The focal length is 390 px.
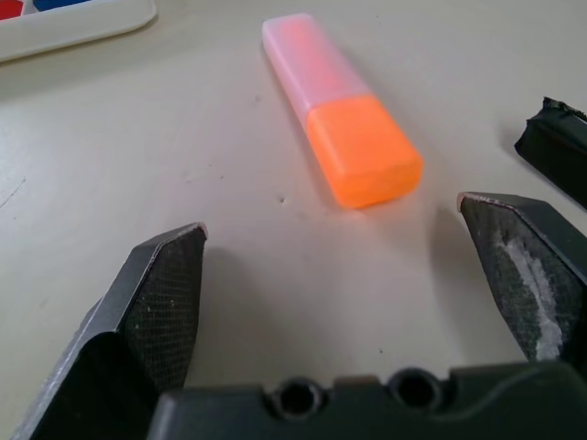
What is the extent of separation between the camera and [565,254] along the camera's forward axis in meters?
0.065

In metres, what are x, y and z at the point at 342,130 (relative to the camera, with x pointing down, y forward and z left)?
(-0.026, 0.112, -0.014)

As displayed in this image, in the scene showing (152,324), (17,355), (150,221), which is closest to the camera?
(152,324)

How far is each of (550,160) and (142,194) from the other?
12.5cm

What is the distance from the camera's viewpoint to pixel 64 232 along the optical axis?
0.114m

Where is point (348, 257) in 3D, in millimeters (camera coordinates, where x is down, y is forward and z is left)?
(10, 105, -14)

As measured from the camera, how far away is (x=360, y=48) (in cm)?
16.5

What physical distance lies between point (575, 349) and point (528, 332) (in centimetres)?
1.1

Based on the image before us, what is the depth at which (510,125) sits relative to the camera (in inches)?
5.35

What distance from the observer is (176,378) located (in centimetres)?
7.6

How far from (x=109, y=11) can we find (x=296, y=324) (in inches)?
6.74

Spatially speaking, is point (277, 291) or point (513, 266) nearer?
point (513, 266)

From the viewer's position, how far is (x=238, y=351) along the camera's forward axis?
3.56 inches

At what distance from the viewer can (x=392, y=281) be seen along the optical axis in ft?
0.331

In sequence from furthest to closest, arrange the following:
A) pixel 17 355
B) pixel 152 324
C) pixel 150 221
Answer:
1. pixel 150 221
2. pixel 17 355
3. pixel 152 324

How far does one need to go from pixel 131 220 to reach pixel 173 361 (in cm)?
5.5

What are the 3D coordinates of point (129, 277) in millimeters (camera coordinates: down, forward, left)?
(10, 69, 29)

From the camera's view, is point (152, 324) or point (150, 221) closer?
point (152, 324)

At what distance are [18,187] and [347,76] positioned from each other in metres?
0.115

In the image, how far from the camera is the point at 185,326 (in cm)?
8.3

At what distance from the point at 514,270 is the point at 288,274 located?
51 millimetres

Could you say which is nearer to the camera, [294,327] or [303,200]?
[294,327]

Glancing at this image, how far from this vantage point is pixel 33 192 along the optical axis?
0.125m
